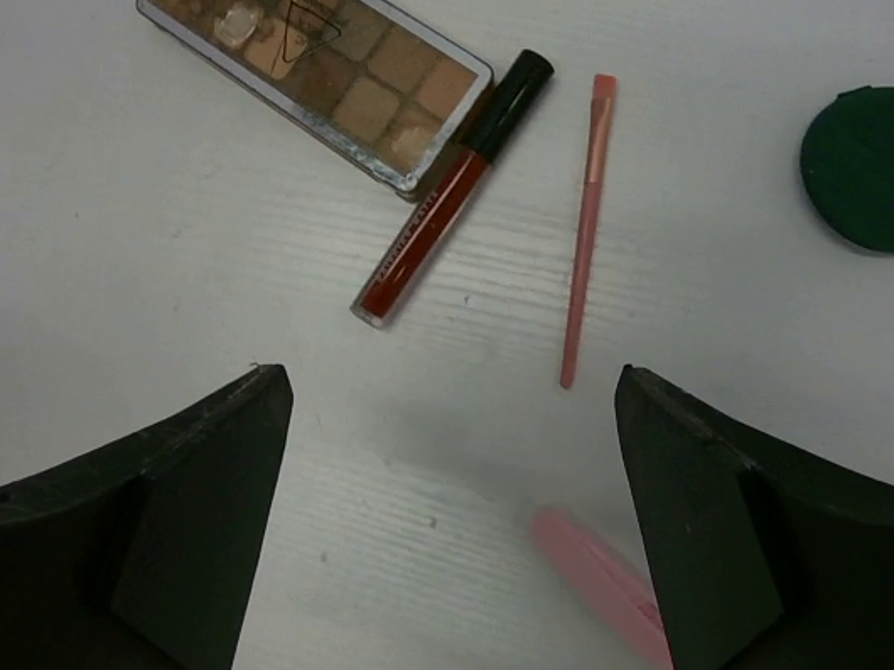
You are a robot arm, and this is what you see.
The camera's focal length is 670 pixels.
Measured from the fingertips, the glossy-lidded palette is 142 mm away.
The arm's lateral step to align the jaws with the matt green compact is 133 mm to the right.
